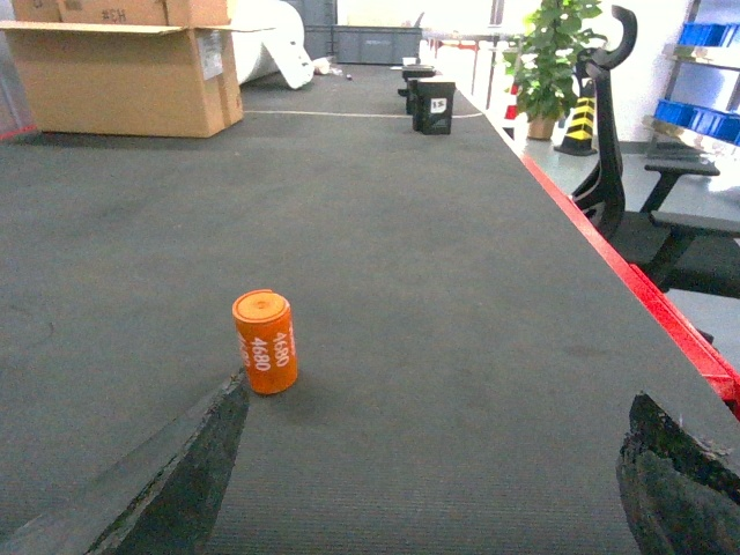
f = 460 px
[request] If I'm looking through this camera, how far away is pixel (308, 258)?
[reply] 62.6 cm
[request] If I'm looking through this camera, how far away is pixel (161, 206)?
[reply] 77.6 cm
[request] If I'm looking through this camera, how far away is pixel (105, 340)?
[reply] 46.0 cm
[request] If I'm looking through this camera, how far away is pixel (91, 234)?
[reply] 68.0 cm
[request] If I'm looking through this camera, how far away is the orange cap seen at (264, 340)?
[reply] 36.8 cm
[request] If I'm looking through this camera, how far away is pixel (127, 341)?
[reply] 45.9 cm
